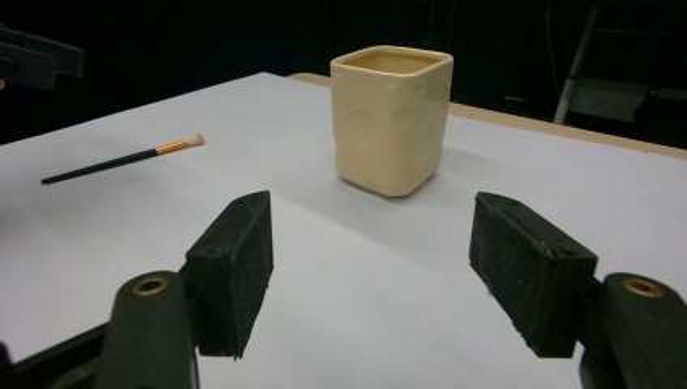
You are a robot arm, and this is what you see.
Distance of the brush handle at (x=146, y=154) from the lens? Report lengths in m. 0.393 m.
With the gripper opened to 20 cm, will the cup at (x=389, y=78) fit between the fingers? Yes.
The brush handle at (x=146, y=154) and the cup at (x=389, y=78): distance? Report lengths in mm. 294 mm.
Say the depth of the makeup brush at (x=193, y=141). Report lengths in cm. 41.5 cm.
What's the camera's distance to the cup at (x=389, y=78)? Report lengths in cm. 24.7 cm.
